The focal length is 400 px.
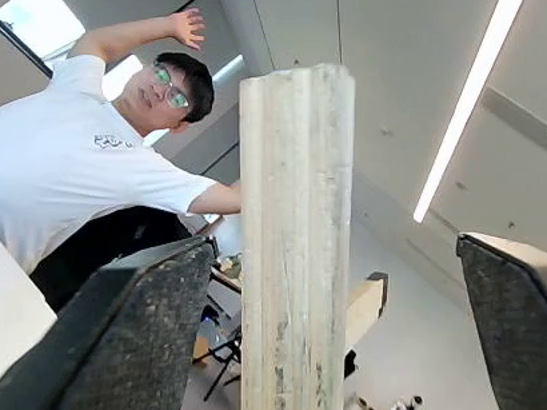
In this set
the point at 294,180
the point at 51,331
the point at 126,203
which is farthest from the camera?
the point at 126,203

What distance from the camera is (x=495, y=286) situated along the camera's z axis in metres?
0.077

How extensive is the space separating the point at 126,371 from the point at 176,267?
2.5cm

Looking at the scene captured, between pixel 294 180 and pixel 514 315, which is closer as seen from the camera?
pixel 514 315

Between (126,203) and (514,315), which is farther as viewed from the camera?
(126,203)

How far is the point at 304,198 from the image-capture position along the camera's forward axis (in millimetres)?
101

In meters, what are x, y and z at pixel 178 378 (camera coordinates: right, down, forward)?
(-0.019, 0.036, 0.086)

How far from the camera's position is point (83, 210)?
1.028m

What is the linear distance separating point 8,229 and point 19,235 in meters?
0.025

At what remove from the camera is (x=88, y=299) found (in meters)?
0.069

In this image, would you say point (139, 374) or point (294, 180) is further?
point (294, 180)

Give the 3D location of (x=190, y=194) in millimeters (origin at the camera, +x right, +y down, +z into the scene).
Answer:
(-204, -25, 1046)

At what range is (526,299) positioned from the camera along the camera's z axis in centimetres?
6.4

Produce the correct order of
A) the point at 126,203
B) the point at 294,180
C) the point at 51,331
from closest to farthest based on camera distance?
the point at 51,331
the point at 294,180
the point at 126,203

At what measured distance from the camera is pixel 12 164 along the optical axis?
987mm

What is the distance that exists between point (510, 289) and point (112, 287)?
7.0 cm

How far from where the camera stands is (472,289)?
0.304ft

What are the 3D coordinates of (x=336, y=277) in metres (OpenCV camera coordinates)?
(0.017, 0.019, 0.103)

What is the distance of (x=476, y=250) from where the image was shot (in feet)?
0.297

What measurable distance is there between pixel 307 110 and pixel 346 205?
0.026 meters

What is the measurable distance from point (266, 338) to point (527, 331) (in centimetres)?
6.3

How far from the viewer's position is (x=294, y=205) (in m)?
0.101

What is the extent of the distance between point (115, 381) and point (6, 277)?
2.945 feet
